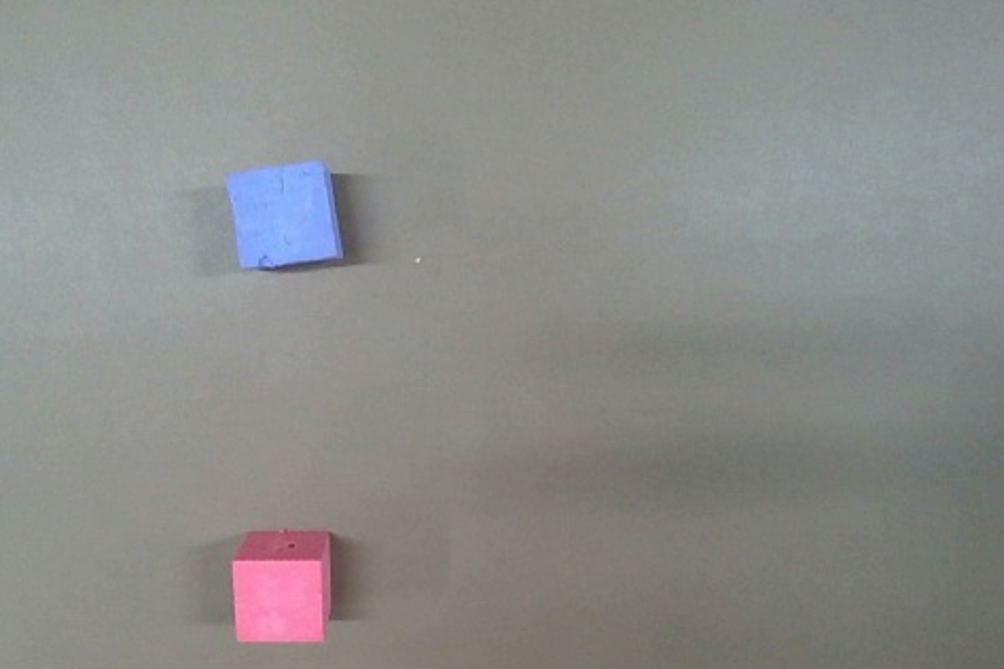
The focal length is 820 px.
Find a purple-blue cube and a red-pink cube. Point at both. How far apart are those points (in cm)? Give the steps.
Purple-blue cube: pixel (282, 202), depth ≈ 50.5 cm
Red-pink cube: pixel (282, 568), depth ≈ 55.1 cm
Difference across the image ≈ 23.4 cm
Depth difference = 55.1 − 50.5 = 4.6 cm
Total distance = √(difference across the image² + depth difference²) = √(23.4² + 4.6²) = 23.8 cm
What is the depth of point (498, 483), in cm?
59.9
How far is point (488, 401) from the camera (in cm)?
58.8
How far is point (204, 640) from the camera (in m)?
0.618
